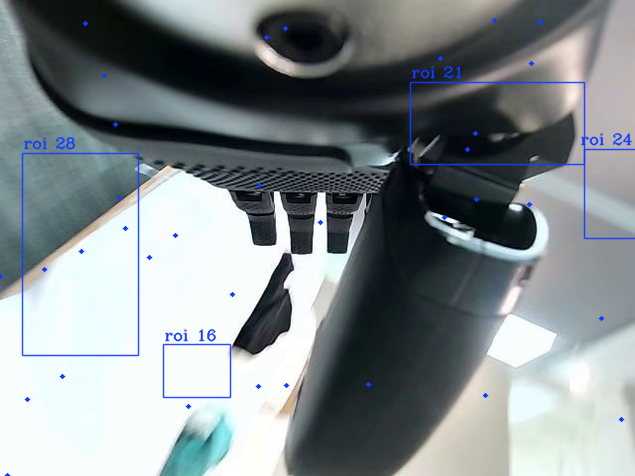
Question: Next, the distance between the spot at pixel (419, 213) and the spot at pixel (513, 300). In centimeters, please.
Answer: About 2.6 centimeters.

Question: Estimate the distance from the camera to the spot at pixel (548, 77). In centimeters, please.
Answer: About 5.0 centimeters.

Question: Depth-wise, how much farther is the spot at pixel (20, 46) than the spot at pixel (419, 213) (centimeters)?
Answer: About 52.2 centimeters.

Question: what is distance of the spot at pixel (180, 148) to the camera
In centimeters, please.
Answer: About 6.1 centimeters.

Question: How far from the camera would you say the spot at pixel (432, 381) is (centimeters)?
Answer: About 6.8 centimeters.

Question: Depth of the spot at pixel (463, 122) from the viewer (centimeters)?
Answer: About 5.6 centimeters.

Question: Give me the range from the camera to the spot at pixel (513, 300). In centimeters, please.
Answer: About 6.0 centimeters.

